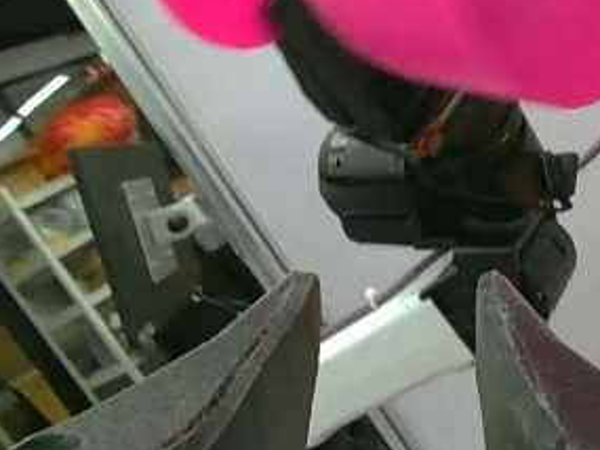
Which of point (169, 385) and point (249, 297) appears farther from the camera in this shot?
point (249, 297)

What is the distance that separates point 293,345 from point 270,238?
82.9 centimetres

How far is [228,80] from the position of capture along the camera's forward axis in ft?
2.937

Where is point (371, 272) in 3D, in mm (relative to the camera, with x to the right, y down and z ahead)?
(80, 51, 901)

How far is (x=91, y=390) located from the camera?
4446mm

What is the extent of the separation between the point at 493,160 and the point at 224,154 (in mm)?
560

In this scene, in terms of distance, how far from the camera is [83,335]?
438.3cm

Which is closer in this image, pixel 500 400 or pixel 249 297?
pixel 500 400

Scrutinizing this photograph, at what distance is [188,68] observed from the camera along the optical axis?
913 millimetres

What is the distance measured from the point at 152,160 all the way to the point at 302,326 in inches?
34.92

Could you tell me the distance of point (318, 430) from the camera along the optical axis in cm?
57.4

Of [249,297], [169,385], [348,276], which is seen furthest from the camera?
[249,297]

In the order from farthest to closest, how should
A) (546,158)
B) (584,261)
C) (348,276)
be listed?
(348,276)
(584,261)
(546,158)

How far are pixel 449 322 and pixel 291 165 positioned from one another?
0.447m

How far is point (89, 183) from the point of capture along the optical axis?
2.816ft

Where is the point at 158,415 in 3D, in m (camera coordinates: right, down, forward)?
(-0.014, 0.019, 0.086)

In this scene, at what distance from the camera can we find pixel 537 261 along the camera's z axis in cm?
44.6

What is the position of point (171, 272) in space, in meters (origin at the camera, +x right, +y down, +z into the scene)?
(-0.142, 0.053, 0.973)

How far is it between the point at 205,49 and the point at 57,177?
12.101 ft

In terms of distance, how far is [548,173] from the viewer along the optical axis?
437mm

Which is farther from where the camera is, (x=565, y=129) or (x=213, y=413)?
(x=565, y=129)

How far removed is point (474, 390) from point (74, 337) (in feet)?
12.309

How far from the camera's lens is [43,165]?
4388 mm
